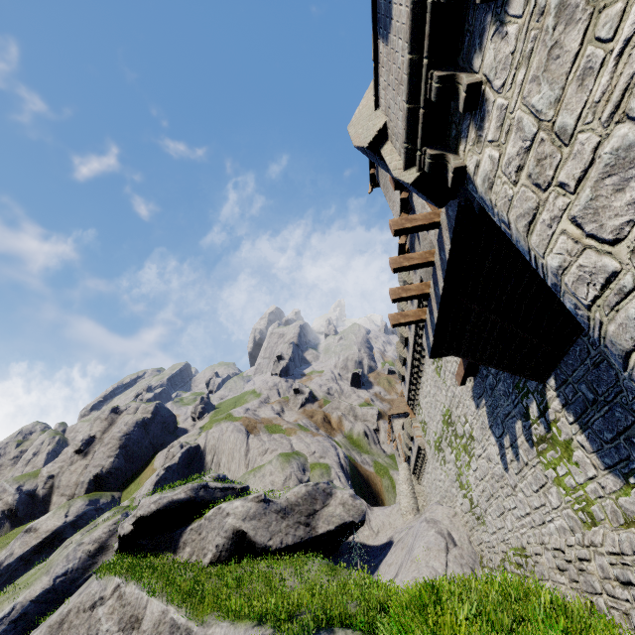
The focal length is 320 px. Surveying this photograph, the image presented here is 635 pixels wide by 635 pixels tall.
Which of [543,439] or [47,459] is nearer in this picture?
[543,439]

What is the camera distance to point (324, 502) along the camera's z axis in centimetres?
2795

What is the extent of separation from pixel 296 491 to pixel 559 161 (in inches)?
1153

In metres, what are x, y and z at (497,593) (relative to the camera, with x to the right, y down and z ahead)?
(5.22, 8.02, 9.21)

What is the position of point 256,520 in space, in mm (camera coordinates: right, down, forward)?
(-4561, 15168, 23734)

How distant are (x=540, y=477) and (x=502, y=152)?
38.0 ft

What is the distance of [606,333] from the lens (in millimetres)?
2707

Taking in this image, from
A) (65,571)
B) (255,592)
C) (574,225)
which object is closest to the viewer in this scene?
(574,225)

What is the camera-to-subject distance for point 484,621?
725 centimetres

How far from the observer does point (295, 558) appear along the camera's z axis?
891 inches

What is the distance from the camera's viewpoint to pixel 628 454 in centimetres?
704

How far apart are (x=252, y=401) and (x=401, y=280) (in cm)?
6072

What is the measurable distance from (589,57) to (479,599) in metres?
12.0

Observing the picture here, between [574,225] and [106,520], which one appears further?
[106,520]

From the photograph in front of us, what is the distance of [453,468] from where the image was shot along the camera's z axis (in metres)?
21.0

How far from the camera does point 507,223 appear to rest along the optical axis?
154 inches

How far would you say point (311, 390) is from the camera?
245 feet

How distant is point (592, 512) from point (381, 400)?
71.6 m

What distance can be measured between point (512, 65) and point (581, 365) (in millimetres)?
7630

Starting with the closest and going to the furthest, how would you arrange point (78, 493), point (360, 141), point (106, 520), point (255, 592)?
point (360, 141) < point (255, 592) < point (106, 520) < point (78, 493)

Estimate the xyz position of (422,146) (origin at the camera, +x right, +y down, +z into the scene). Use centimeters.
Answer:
(168, -274, 508)

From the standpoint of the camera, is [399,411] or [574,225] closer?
[574,225]

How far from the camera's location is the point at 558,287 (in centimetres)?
328
